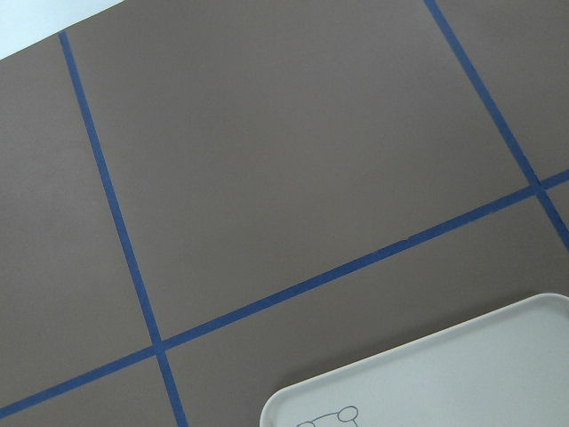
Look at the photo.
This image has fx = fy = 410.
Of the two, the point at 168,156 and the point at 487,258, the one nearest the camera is the point at 487,258.
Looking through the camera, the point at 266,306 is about 0.41 m away.
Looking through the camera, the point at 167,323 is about 0.42 m away.
